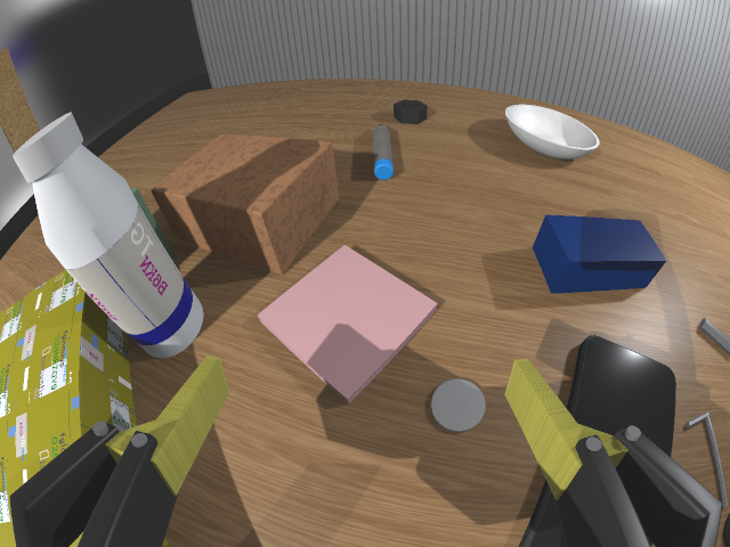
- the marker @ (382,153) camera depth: 25.2 cm
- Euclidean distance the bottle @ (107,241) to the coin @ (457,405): 16.5 cm
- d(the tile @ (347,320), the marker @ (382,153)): 15.3 cm
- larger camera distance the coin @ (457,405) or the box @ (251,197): the box
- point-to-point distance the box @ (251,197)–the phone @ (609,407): 21.4 cm
